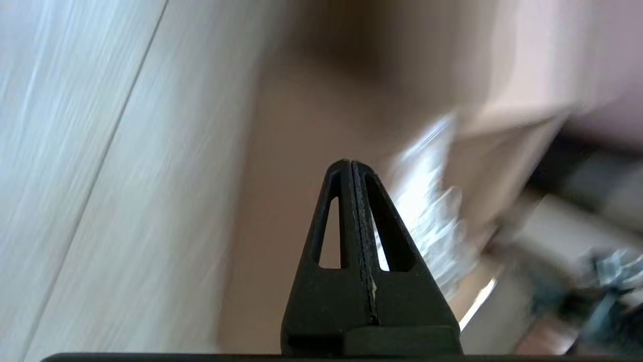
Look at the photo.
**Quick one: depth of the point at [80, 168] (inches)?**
6.6 in.

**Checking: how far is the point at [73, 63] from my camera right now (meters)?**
0.144 m.

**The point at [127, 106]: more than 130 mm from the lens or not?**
Yes.

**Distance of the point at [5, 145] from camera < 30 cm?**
Yes.

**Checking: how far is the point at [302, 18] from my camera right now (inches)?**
8.6 in.

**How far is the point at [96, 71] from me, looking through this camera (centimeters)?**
15.1 cm.

